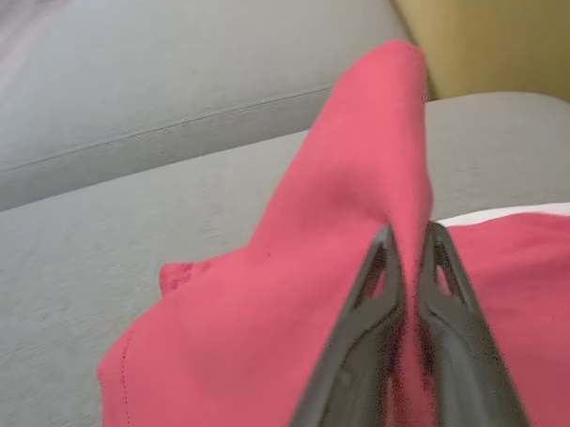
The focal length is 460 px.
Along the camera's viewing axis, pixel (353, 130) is 12.7cm out.
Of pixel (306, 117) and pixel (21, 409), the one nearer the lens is pixel (21, 409).
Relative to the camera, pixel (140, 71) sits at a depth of 58.9cm.
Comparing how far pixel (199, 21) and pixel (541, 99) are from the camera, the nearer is pixel (541, 99).
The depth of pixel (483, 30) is 41.3cm.
